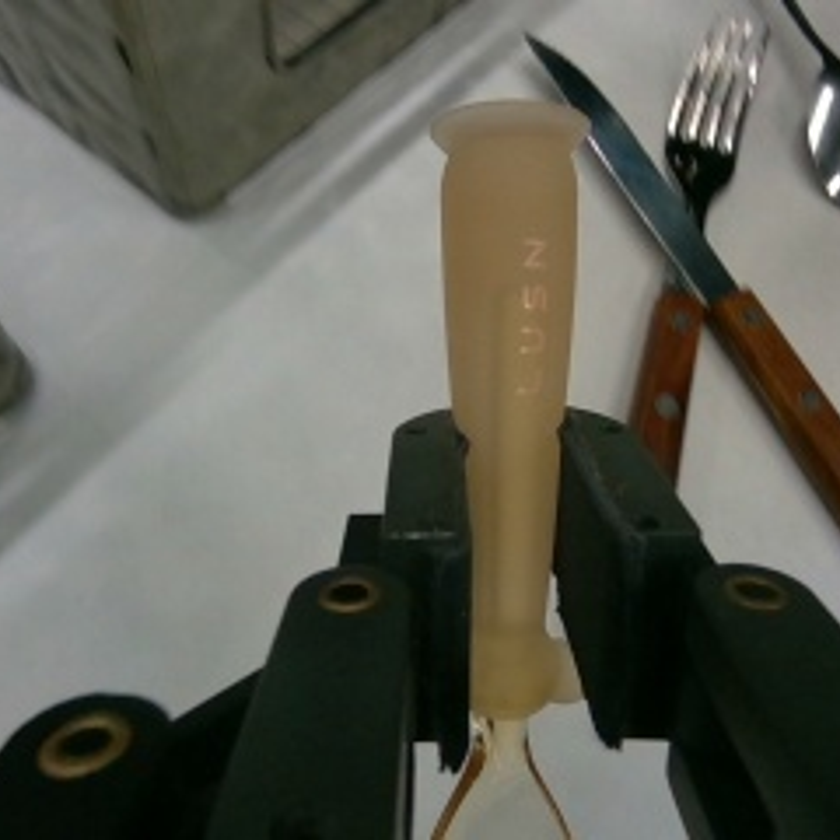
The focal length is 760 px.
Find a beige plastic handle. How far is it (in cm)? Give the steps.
Position in the image: (509, 201)
Edges: (511, 103), (511, 715)
Size in the image = 715 - 103 = 612 px
Physical size ≈ 7.1 cm
Depth = focal length * physical size / size in the image = 760 * 7.1 / 612 = 8.8 cm
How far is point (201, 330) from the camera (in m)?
0.198
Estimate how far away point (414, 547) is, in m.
0.071
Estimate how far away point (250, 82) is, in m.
0.187
